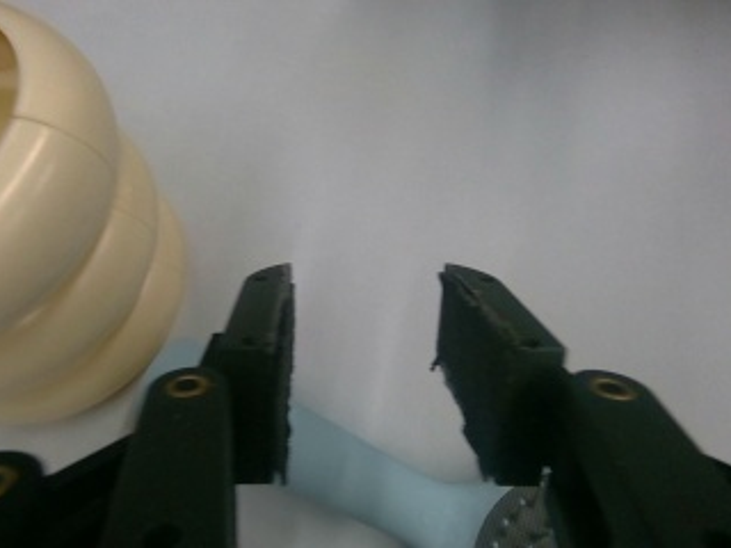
Check if pixel x=156, y=149 is closer to camera than pixel x=693, y=412.
Options: Yes | No
Answer: No
camera to pixel x=540, y=60 distance pls
Options: 9.9 in | 6.1 in | 16.0 in | 26.1 in
Answer: 9.9 in
Is pixel x=247, y=211 further back in the scene than pixel x=7, y=154?
Options: No | Yes
Answer: Yes
Report the depth value at pixel x=521, y=377.
Options: 4.4 in | 2.1 in | 6.3 in | 3.0 in
Answer: 3.0 in
